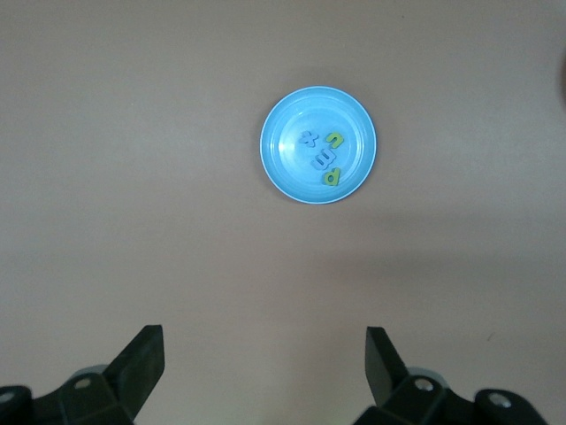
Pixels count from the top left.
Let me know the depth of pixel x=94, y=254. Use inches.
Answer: 25.8 inches.
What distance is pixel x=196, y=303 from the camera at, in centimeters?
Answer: 65.9 centimeters.
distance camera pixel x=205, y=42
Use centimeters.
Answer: 59.8 centimeters.
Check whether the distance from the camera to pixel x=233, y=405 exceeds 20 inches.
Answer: Yes.
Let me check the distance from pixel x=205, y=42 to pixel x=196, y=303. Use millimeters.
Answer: 476 millimeters.
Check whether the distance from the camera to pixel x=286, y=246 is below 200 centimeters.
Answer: Yes.
